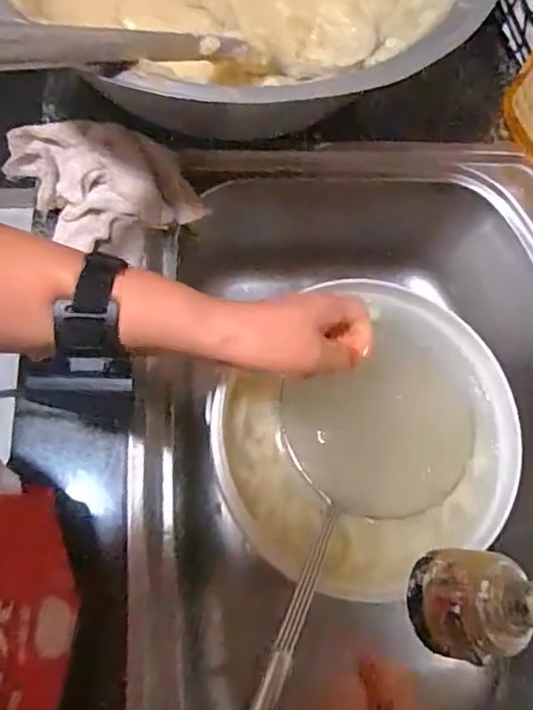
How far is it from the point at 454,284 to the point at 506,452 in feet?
0.798

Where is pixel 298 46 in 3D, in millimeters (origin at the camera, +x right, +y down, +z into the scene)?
(32, -291, 517)

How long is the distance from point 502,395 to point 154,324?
0.953 ft

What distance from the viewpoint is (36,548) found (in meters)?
0.355

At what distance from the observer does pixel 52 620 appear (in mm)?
359

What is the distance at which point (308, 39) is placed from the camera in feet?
1.713

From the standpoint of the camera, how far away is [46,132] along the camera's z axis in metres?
0.514

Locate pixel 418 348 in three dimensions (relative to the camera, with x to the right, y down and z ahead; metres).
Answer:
(0.142, -0.013, 0.533)

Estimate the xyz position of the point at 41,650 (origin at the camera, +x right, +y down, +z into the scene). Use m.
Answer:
(-0.116, 0.151, 0.347)

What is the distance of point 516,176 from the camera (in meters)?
0.579

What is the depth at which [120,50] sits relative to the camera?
0.351 metres

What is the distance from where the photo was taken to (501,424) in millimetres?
483

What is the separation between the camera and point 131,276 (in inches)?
14.18

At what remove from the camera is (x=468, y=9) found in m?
0.399

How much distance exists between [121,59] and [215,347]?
18.7cm
